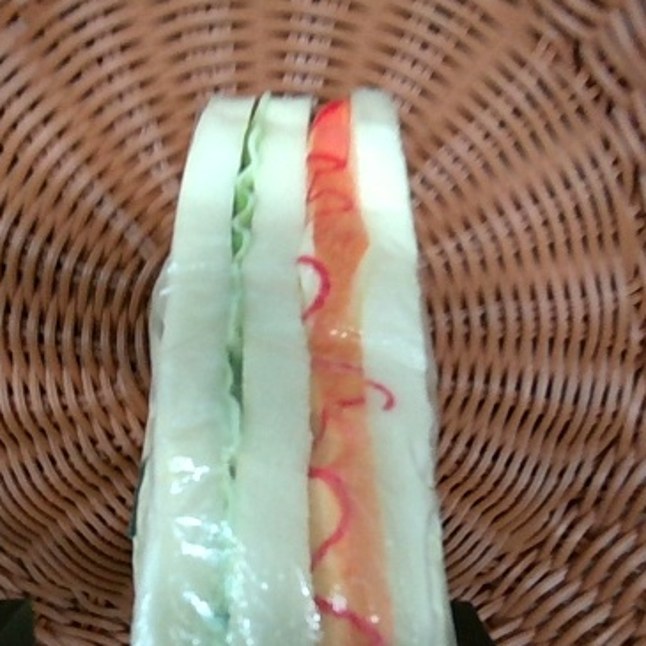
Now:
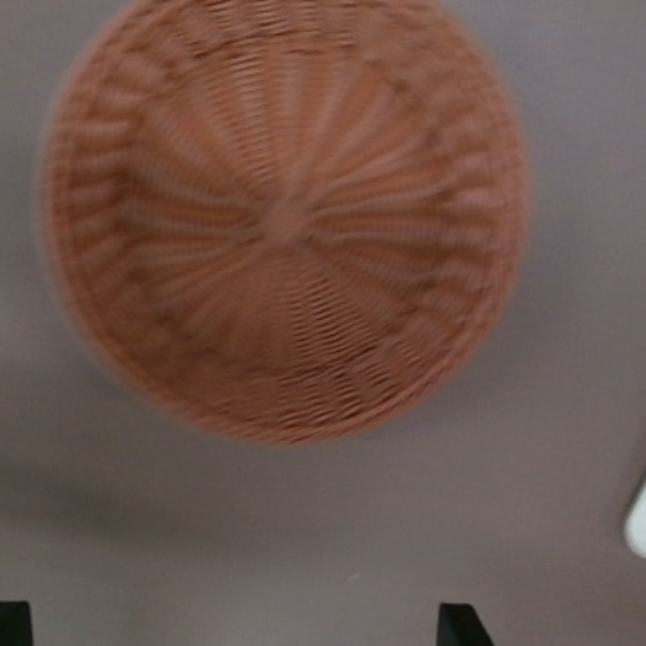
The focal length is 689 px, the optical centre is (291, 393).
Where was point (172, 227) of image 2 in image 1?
[4, 331]
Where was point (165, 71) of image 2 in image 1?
out of view
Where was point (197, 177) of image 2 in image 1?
[71, 221]
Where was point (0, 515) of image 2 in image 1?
out of view
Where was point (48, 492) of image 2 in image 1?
out of view
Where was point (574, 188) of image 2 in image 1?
out of view
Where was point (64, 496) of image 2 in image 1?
out of view
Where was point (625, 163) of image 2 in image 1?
out of view
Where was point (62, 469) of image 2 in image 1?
out of view
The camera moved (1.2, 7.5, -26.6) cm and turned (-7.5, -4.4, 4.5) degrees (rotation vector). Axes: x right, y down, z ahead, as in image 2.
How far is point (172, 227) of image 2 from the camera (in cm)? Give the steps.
Same point in image 1: (4, 331)
Lens distortion: small
Without the rotation = (4, 331) rotated by (7.5, 4.4, -4.5) degrees = (52, 262)
Parallax in x = 52 - 172 = -120 px
Pixels from centre = 52 - 291 = -239 px
Depth = (focal length * move right - pixels from centre * move ahead) / parallax = (689 * 1.2 - (-239) * (-26.6)) / (-120) = (826.8 - 6357.4) / (-120) = -5530.6 / (-120) = 46.1 cm
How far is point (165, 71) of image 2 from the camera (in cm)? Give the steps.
Same point in image 1: out of view, so can't triangulate
Depth: about 41.7 cm
